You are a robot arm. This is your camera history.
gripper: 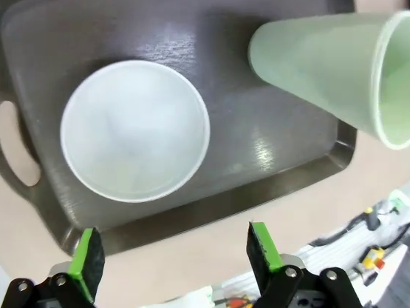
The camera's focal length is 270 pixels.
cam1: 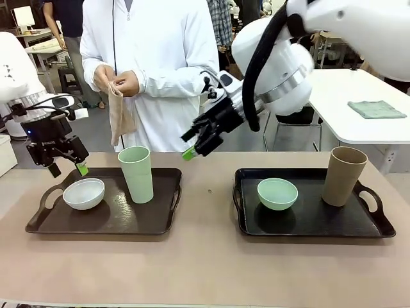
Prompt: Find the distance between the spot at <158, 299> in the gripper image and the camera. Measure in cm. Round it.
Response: ~37 centimeters

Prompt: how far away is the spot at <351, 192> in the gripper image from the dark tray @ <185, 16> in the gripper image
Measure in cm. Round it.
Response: ~39 centimeters

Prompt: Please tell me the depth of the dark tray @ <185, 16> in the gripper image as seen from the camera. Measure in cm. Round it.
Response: ~22 centimeters

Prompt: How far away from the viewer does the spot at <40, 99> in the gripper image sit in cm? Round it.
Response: ~21 centimeters

